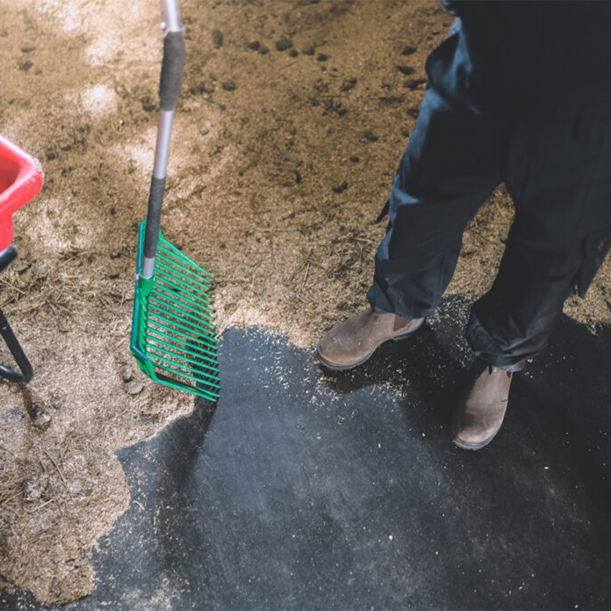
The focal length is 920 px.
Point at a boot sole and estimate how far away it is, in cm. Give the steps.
Location: (367, 357)
Opposite edges: (323, 365), (423, 325)
Size in the image = √((423 - 323)² + (365 - 325)²) = 108 px
Actual size ≈ 24.7 cm
Distance from the camera = focal length · actual size / size in the image = 920 · 24.7 / 108 = 210.4 cm
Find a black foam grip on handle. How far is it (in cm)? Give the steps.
Location: (154, 217)
Opposite edges: (148, 258), (158, 178)
Size in the image = √((158 - 148)² + (258 - 178)²) = 81 px
Actual size ≈ 14.9 cm
Distance from the camera = focal length · actual size / size in the image = 920 · 14.9 / 81 = 169.2 cm
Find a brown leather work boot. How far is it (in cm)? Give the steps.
Location: (362, 338)
Opposite edges: (318, 356), (423, 318)
Size in the image = √((423 - 318)² + (356 - 318)²) = 112 px
Actual size ≈ 25.3 cm
Distance from the camera = focal length · actual size / size in the image = 920 · 25.3 / 112 = 207.8 cm
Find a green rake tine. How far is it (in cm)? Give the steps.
Location: (186, 366)
Opposite edges: (150, 352), (220, 380)
Size in the image = √((220 - 150)² + (380 - 352)²) = 75 px
Actual size ≈ 16.9 cm
Distance from the camera = focal length · actual size / size in the image = 920 · 16.9 / 75 = 207.3 cm
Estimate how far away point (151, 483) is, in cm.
198.2
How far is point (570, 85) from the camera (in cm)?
150.0
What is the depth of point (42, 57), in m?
2.752
